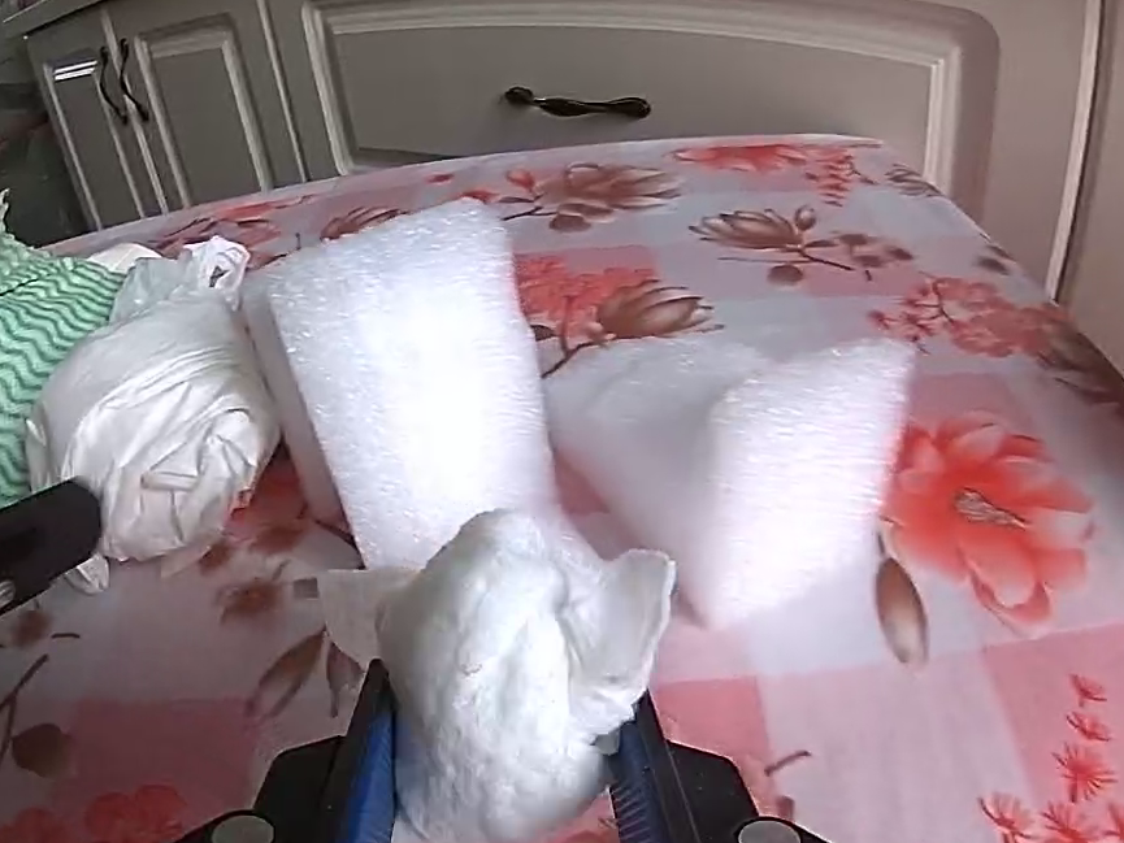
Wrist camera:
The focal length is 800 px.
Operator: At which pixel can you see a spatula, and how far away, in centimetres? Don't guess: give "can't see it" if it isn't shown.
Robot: can't see it
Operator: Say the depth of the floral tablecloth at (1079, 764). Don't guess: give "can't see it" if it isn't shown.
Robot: I'd say 13.6 cm.
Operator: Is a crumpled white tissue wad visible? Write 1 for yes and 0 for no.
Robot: 1
